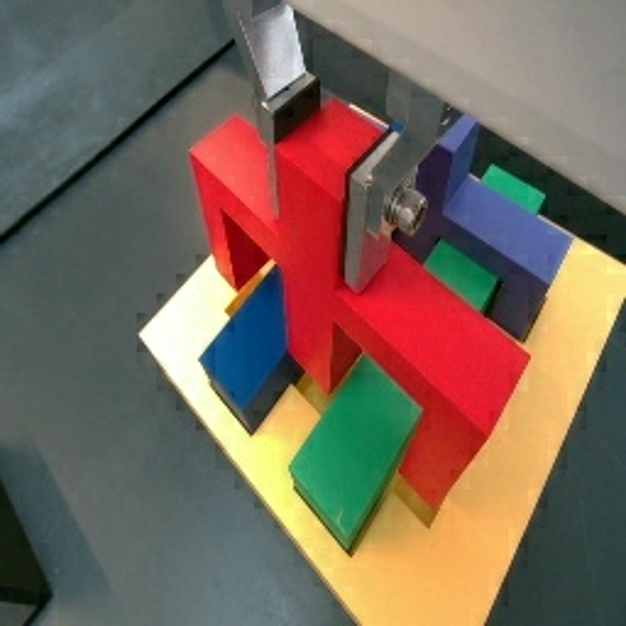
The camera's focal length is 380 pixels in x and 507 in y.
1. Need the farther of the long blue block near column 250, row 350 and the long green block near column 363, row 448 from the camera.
The long blue block
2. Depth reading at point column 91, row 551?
10.0 inches
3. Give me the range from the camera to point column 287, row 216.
5.9 inches
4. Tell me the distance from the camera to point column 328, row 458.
7.2 inches
